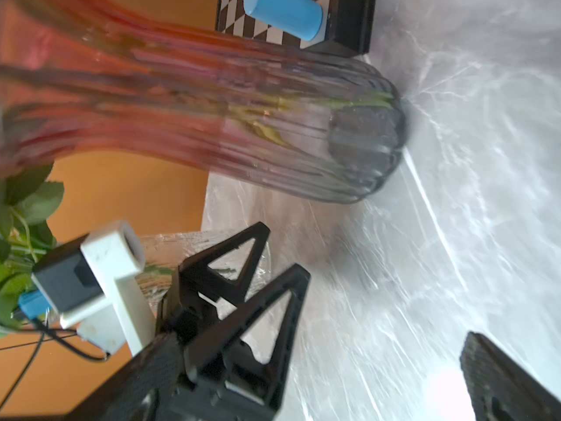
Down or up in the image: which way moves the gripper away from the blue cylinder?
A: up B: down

B

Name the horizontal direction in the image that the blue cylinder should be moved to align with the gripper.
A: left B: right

B

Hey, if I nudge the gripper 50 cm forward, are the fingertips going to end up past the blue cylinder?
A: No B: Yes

B

